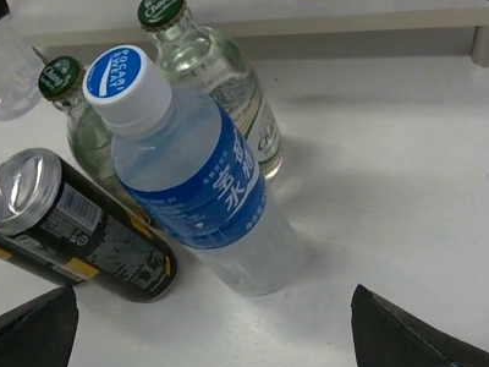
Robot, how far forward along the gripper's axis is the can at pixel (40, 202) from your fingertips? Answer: About 10.0 cm.
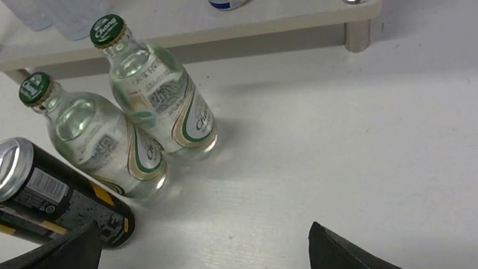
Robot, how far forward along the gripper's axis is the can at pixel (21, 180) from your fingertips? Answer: About 8.9 cm.
